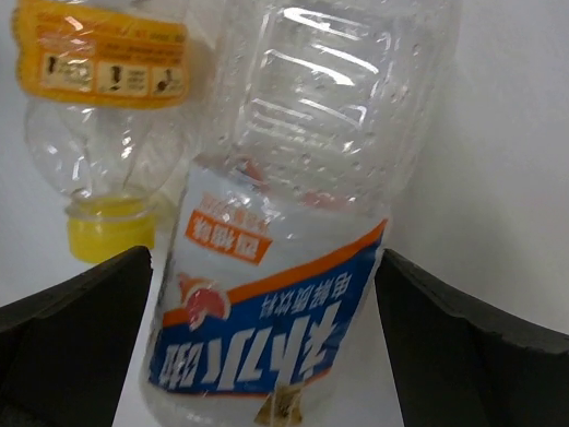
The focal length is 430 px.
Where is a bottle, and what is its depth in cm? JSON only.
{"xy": [339, 39], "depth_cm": 10.8}
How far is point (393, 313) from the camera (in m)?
0.13
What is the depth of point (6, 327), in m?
0.08
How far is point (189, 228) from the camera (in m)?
0.12
